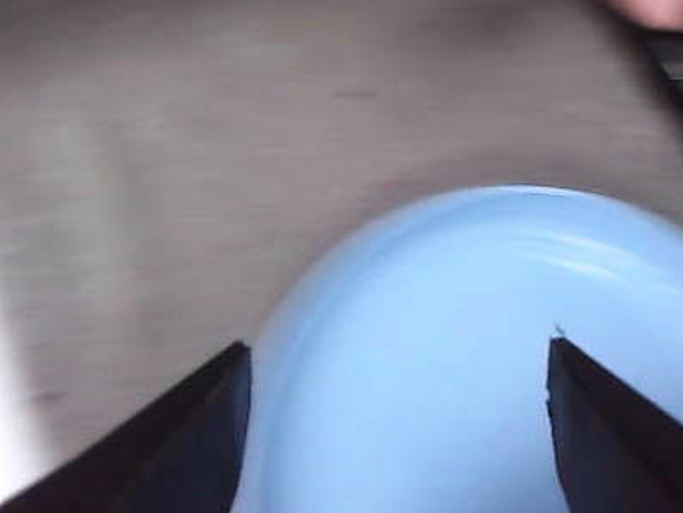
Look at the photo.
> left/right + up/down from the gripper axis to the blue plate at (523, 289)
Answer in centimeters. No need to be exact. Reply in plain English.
Aligning the claw with the blue plate at (523, 289) in the gripper's own frame takes 5 cm right and 8 cm down.
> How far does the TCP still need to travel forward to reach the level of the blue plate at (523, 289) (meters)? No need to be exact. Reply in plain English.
Only counting the approach direction, the blue plate at (523, 289) is forward of the fingertip plane by 0.17 m.
